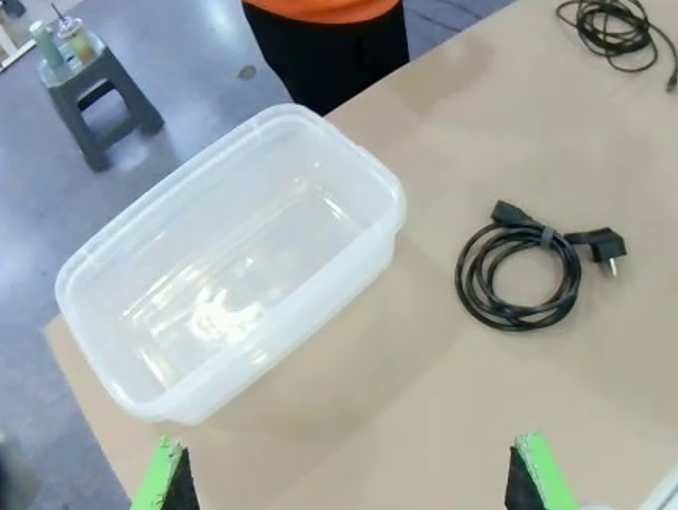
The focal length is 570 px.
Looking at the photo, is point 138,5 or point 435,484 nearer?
point 435,484

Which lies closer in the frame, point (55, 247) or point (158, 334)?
point (158, 334)

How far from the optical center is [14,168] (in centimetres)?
218.3

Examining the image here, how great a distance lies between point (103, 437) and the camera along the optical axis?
56.0 cm

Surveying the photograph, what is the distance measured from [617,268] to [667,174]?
0.168 meters

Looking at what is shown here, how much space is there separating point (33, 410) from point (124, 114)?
121.0 cm

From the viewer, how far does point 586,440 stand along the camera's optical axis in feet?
1.587

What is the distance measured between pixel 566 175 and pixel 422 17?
6.004ft

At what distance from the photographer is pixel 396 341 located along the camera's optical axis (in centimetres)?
57.0

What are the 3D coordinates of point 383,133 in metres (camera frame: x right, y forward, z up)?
(0.057, 0.721, 0.157)

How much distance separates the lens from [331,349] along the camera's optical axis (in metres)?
0.577

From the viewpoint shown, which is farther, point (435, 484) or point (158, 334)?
point (158, 334)

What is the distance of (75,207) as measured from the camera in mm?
1982

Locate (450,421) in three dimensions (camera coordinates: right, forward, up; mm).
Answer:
(107, 518, -158)

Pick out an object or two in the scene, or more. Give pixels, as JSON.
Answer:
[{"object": "clear plastic bin", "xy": [277, 344]}]

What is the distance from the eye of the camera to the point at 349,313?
0.595m

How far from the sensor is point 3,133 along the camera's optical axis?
2.342 m

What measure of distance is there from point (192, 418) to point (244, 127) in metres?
0.312
